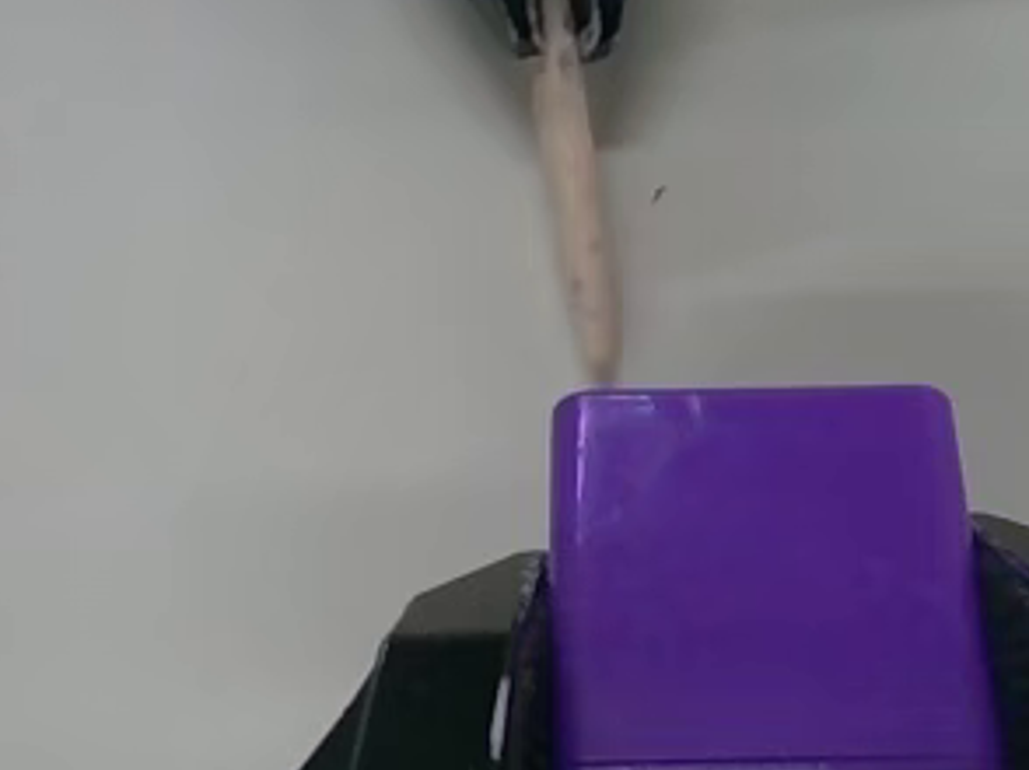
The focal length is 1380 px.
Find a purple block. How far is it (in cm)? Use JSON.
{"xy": [757, 617], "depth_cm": 8.5}
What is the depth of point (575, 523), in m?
0.088
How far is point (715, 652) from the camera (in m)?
0.084
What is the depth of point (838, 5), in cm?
13.6
